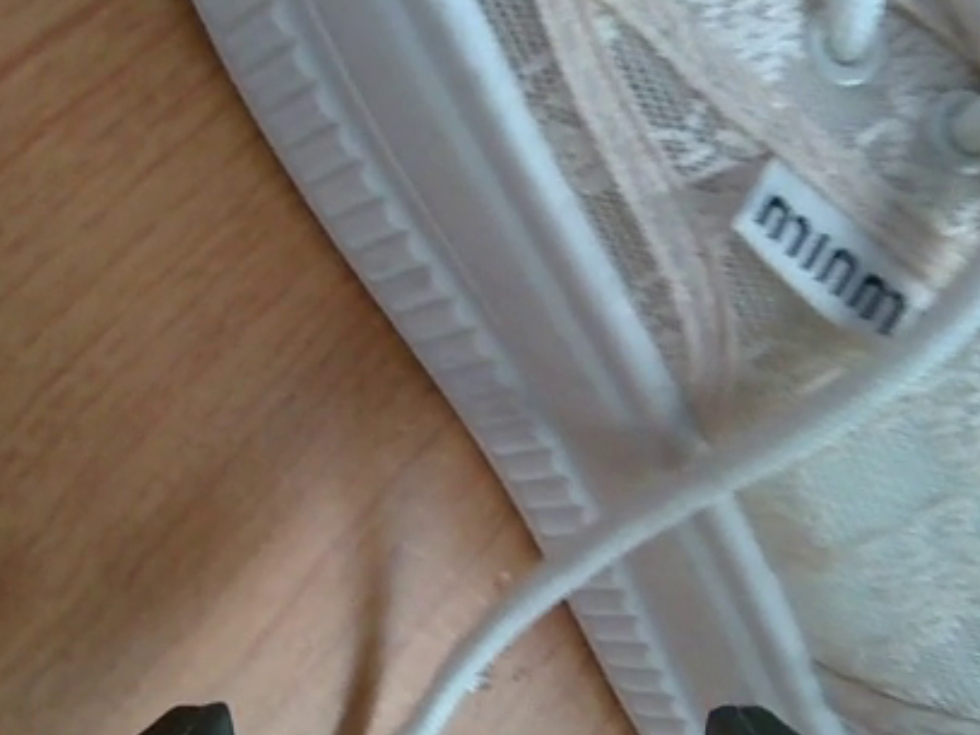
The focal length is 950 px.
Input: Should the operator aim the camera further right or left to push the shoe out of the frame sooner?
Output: Left.
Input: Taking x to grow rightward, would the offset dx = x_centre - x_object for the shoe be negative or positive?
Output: Negative.
